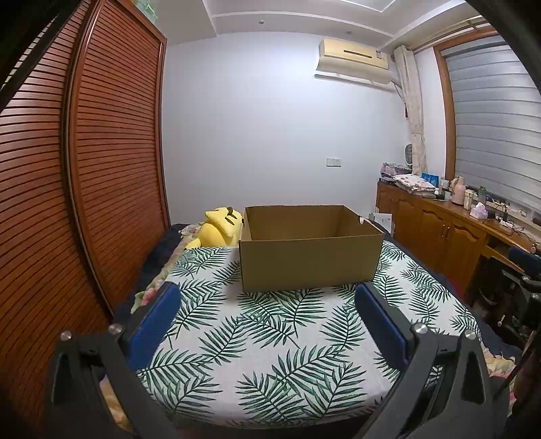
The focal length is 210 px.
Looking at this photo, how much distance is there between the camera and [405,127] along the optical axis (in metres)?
2.00

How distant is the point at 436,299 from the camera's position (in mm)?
338

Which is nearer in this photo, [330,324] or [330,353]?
[330,353]

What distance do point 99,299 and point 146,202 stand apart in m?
0.59

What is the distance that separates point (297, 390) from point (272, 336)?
112 mm

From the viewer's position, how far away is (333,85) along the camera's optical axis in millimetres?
1856

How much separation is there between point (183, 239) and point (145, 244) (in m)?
0.29

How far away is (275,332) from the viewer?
319 mm

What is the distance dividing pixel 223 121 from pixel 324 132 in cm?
108.6

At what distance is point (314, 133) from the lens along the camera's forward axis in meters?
2.05

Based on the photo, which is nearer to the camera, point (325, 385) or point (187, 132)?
point (325, 385)

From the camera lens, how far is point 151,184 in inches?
41.39

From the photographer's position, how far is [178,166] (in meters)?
2.09

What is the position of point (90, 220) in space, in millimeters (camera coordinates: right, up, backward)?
(-644, 14, -544)

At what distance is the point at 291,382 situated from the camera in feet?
0.73

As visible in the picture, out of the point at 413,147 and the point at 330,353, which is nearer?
the point at 330,353

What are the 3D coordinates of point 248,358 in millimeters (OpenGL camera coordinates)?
(-31, -202, -265)

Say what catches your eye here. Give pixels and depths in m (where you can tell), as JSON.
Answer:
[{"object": "leaf-print sheet", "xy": [271, 344], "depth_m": 0.292}, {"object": "slatted wooden wardrobe", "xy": [85, 169]}, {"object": "brown cardboard box", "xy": [308, 260], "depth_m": 0.402}, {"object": "yellow plush toy", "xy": [220, 228], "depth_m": 1.089}]
